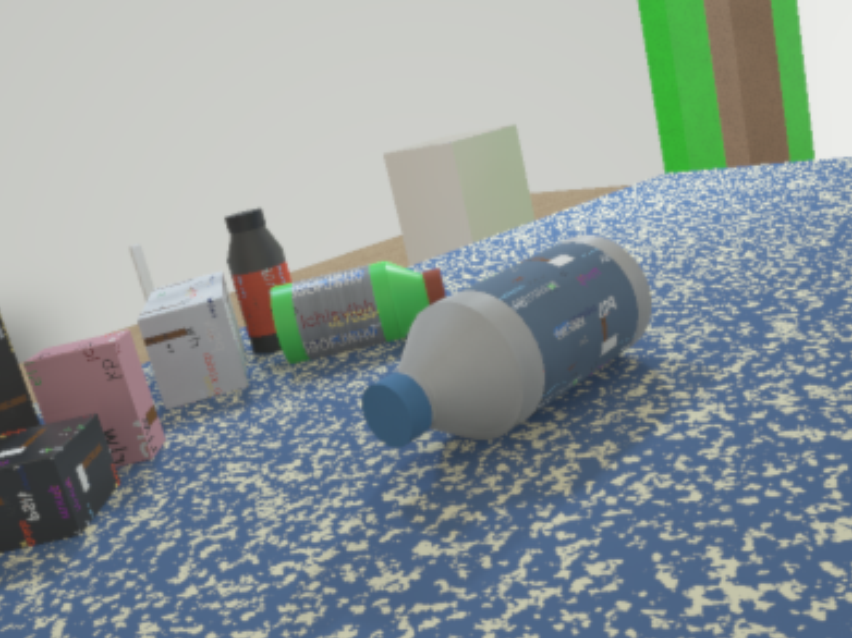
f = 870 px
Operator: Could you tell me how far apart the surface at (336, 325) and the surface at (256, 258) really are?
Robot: 105 millimetres
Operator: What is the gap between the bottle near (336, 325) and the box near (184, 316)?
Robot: 29 millimetres
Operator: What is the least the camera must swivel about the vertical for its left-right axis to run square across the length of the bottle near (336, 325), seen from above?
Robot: 89°
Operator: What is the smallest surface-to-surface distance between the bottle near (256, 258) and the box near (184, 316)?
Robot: 6 millimetres
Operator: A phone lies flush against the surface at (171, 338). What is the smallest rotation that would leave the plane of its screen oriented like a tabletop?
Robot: 90°
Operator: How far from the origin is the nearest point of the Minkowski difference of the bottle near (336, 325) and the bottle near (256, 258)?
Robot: 21 millimetres
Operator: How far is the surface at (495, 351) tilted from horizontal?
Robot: 69°
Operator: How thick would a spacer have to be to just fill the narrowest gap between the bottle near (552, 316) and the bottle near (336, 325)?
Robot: 116 millimetres
